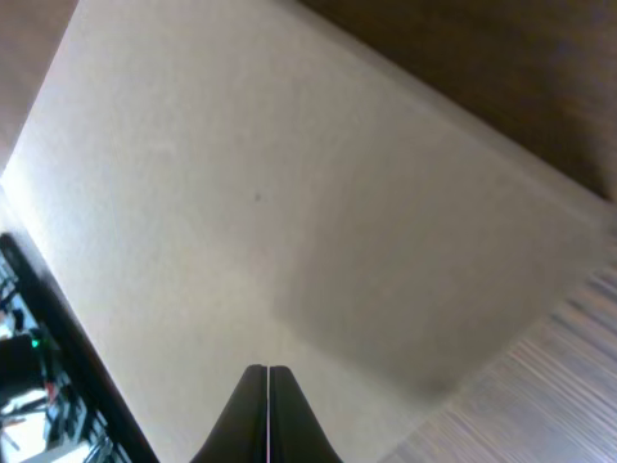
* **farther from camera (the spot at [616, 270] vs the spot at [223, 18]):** The spot at [616, 270]
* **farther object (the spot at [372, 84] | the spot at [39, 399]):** The spot at [39, 399]
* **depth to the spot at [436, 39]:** 19 centimetres
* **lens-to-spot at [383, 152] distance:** 11 centimetres
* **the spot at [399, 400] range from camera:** 12 centimetres
